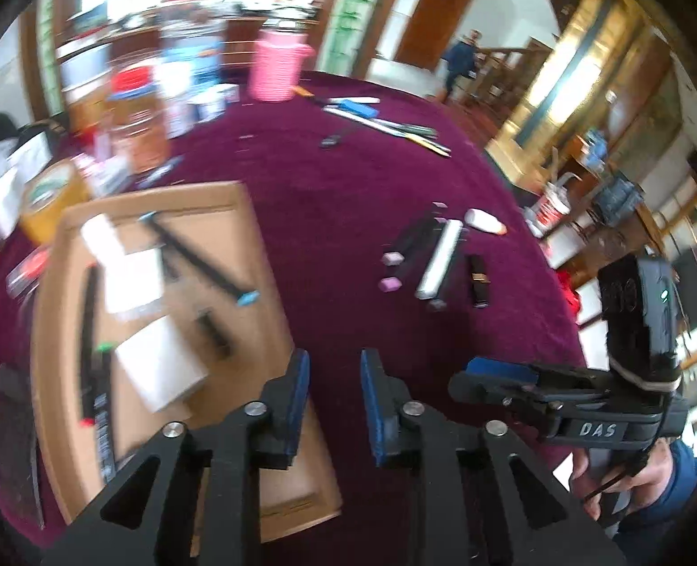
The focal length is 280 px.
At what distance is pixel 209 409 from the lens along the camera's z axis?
172mm

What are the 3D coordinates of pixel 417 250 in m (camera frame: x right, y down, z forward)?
(0.079, -0.037, 0.307)

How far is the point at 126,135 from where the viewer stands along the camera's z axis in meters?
0.200

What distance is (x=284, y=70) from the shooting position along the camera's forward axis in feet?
1.187

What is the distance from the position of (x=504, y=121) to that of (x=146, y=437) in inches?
132.57

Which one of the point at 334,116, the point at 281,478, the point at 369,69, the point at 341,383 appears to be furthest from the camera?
the point at 369,69

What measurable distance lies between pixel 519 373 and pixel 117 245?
1.165 ft

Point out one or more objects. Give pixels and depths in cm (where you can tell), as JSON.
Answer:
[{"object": "shorter black stick", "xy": [213, 330], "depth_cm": 19.6}, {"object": "gold band", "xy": [478, 277]}, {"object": "cardboard tray", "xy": [240, 201], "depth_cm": 24.1}, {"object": "maroon table", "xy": [348, 183], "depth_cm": 35.0}, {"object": "white tube", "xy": [442, 259], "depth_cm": 31.4}]

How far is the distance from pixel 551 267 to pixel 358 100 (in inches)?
20.15

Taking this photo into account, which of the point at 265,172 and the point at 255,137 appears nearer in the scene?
the point at 265,172

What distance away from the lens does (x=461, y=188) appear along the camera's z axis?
0.440 meters

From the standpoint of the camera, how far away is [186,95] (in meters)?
0.270

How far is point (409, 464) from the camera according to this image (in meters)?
0.064

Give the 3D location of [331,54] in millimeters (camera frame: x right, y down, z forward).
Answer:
(-66, -1105, 996)

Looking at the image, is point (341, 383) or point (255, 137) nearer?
point (341, 383)

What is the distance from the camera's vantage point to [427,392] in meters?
0.240

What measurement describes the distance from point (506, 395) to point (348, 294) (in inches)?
6.88

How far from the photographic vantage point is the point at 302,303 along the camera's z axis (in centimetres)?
24.8
